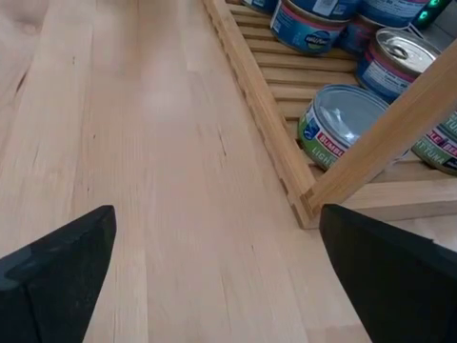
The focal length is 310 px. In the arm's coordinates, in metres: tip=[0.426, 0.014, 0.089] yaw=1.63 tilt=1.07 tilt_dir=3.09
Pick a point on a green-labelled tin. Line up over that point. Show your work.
Green-labelled tin: pixel (441, 151)
Where the gripper would land: (173, 306)
Error right in the picture ≈ 0.242 m
Error up in the picture ≈ 0.141 m
Picture right, in the arm's axes = (cos(yaw), sin(yaw)) = (cos(1.63), sin(1.63)) = (-0.059, 0.998)
Picture up, in the arm's axes = (-sin(yaw), cos(yaw)) = (-0.998, -0.059)
Move = error right × picture right + error up × picture up = 0.242 × (-0.059, 0.998) + 0.141 × (-0.998, -0.059) = (-0.155, 0.233) m
Target = tip + move = (0.426, 0.014) + (-0.155, 0.233) = (0.271, 0.247) m
Distance to move = √((-0.155)² + 0.233²) = 0.280 m
Lined up before moving (within 0.02 m)? 0.280 ≥ 0.02, so no
